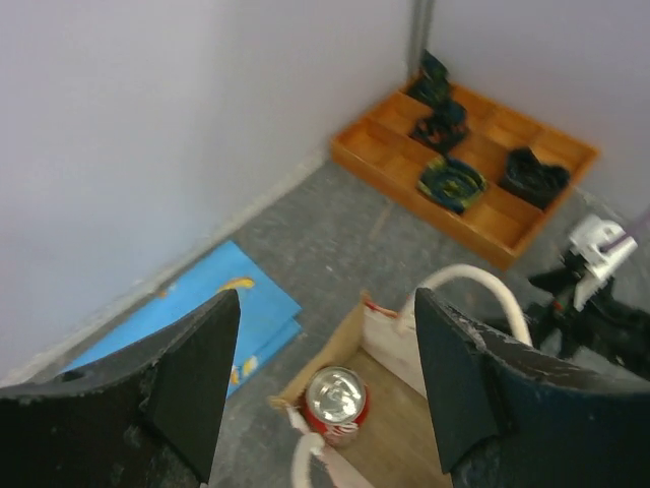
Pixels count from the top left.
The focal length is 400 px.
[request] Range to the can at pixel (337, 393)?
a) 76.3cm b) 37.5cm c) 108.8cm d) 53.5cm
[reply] b
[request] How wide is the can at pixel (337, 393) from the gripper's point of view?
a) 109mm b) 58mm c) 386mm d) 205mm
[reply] b
